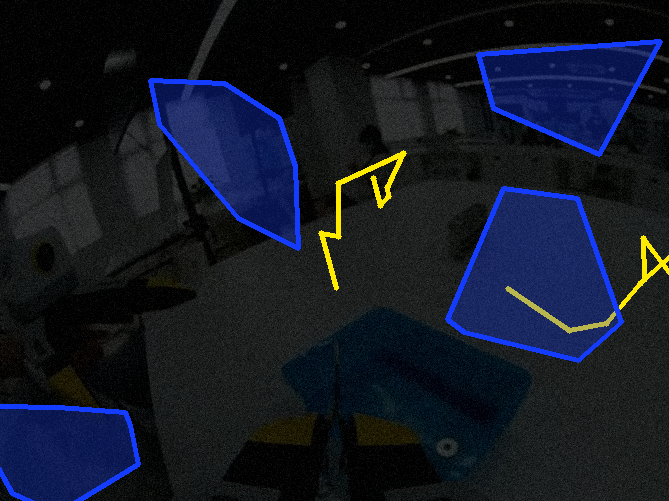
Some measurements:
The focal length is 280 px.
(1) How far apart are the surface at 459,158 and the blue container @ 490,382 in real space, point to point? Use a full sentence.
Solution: The actual distance between the surface at 459,158 and the blue container @ 490,382 is close to 2877 mm.
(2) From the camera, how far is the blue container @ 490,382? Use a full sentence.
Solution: The estimated depth of the blue container @ 490,382 from the camera is 177 mm.
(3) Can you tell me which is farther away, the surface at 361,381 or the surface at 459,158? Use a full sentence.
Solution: Given the surface at 361,381 and the surface at 459,158, the farther one from the lens is the surface at 459,158.
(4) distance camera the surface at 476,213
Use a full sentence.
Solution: The distance between the camera and the surface at 476,213 comes out to 450 mm.
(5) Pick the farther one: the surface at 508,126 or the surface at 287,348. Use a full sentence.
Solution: Ranking the surface at 508,126 and the surface at 287,348 by depth, the farther comes out as the surface at 508,126.
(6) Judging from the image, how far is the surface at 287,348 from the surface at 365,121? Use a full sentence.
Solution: The direct distance between the surface at 287,348 and the surface at 365,121 works out to 4249 mm.
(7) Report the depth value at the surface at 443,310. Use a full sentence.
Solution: The surface at 443,310 sits 333 mm from the camera.
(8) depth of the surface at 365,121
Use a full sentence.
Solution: The distance from the camera to the surface at 365,121 is 3987 mm.
